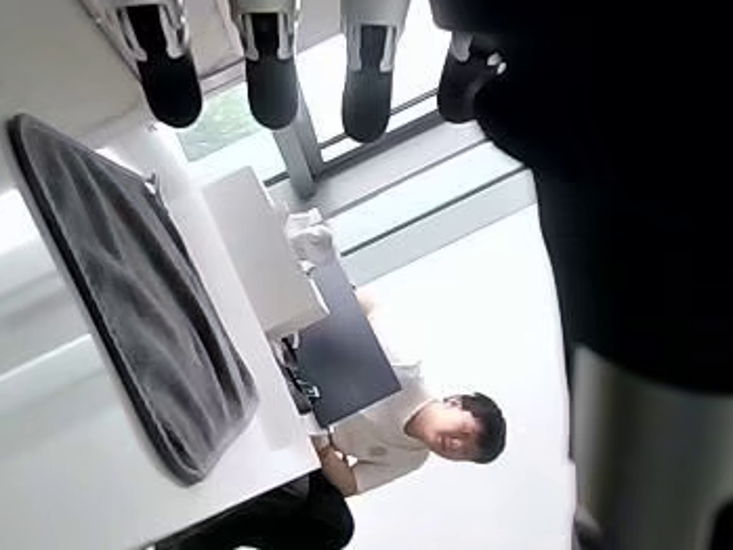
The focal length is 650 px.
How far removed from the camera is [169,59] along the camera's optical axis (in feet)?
0.523

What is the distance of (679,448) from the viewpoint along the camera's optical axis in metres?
0.068

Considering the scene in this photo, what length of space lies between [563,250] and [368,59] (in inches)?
4.58

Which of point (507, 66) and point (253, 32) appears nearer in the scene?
point (507, 66)

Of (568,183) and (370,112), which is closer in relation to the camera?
(568,183)

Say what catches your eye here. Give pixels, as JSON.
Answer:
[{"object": "person", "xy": [398, 458]}]

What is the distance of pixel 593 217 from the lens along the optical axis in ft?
0.188

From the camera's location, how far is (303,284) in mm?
1054

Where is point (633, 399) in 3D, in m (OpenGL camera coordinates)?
(0.027, -0.013, -0.066)

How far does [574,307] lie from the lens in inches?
2.54

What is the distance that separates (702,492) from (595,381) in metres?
0.017

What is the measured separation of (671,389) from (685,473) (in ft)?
0.039

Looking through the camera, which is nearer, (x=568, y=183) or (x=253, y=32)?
(x=568, y=183)

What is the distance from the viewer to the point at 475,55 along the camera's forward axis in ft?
0.501

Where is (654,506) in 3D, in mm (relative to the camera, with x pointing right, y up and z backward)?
(32, -25, -73)

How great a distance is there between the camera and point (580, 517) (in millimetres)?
82

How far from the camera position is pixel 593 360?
66mm
